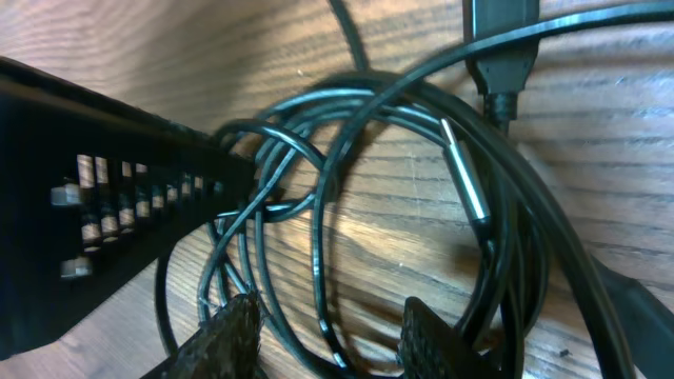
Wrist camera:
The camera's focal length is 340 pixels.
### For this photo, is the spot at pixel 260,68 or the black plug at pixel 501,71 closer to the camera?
The black plug at pixel 501,71

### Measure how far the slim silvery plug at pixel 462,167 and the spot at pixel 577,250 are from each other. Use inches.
About 1.4 in

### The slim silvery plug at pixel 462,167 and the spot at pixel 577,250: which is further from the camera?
The slim silvery plug at pixel 462,167

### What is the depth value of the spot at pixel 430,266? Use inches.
About 4.6 in

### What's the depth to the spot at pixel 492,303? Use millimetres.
About 98 mm

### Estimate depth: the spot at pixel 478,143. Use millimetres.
About 92 mm

